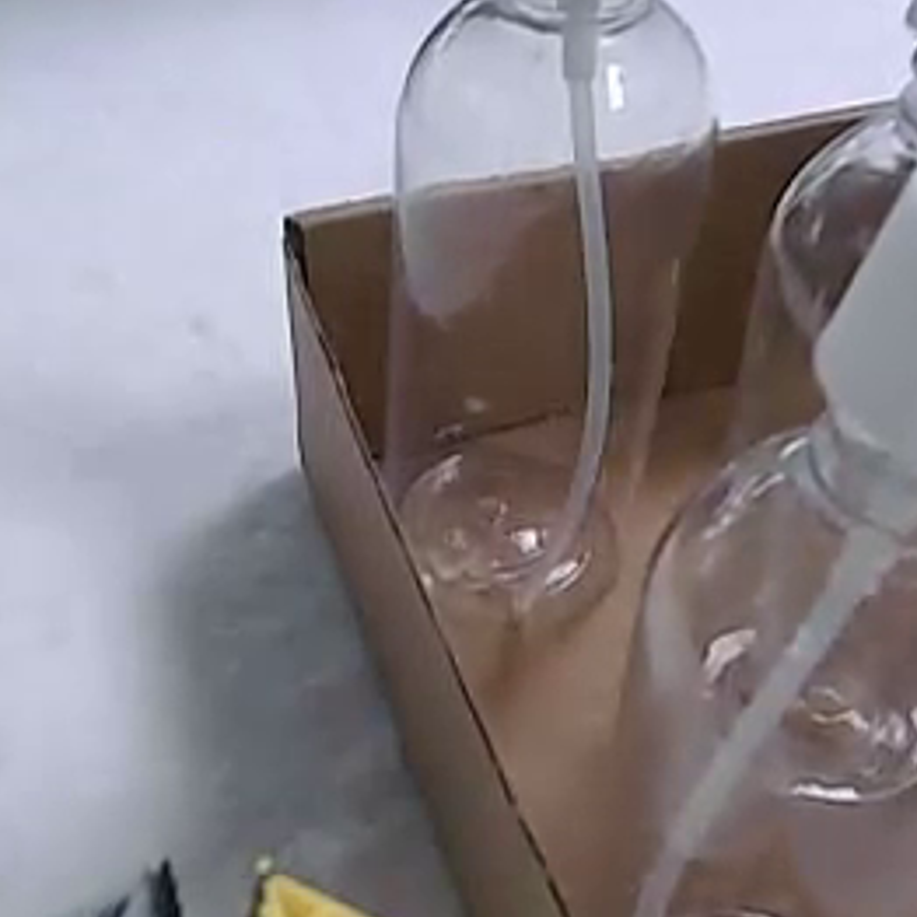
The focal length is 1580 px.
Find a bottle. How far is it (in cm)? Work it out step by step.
Location: (554, 124)
Opposite edges: (398, 180), (706, 191)
Apparent size = √((706 − 398)² + (191 − 180)²) = 308 px
True size ≈ 4.4 cm
Depth = focal length × true size / apparent size = 1580 × 4.4 / 308 = 22.6 cm
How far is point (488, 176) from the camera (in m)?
0.214
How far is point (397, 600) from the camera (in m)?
0.239
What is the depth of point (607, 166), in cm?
21.2
